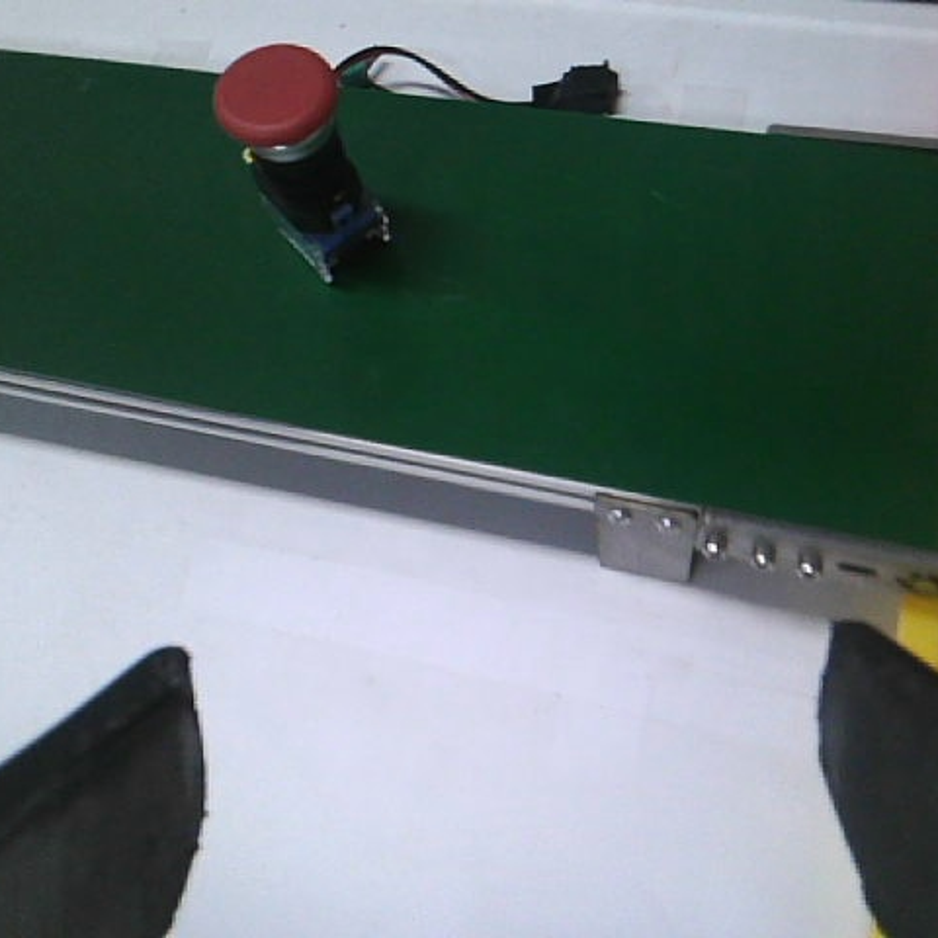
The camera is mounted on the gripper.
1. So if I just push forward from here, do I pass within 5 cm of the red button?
No
